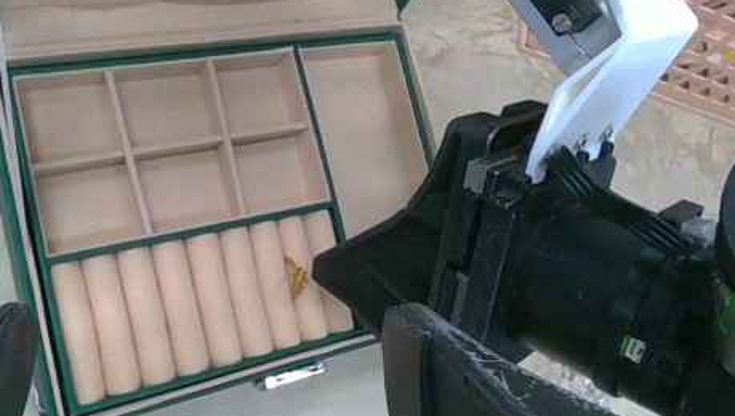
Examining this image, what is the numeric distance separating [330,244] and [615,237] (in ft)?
0.53

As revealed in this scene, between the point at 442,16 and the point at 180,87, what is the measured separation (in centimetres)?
22.4

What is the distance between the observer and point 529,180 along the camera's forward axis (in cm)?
21.7

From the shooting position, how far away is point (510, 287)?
23.1cm

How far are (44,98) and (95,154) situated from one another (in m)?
0.04

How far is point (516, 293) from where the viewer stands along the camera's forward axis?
0.23 meters

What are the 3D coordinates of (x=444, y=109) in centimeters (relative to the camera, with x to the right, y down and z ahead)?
(4.9, -6.6, 47.7)

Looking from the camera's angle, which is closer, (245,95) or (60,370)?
(60,370)

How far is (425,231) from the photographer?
26.2cm

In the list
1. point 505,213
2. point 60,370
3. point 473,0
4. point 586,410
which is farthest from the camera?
point 473,0

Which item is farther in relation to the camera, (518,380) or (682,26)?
(682,26)

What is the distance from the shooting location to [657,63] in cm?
22.6

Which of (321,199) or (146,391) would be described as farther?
(321,199)

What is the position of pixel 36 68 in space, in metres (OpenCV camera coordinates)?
(-0.150, -0.064, 0.291)

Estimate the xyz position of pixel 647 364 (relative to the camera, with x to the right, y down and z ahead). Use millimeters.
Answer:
(78, 44, 211)

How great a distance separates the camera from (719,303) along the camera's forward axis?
0.534ft

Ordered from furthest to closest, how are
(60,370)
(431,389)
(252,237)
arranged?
(252,237), (60,370), (431,389)

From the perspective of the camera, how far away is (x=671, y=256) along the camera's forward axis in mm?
214

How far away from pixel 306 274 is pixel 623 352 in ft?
0.55

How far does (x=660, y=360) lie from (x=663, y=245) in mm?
33

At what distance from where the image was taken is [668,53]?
8.91 inches

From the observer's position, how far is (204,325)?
0.32 m

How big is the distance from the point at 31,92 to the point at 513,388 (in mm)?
275
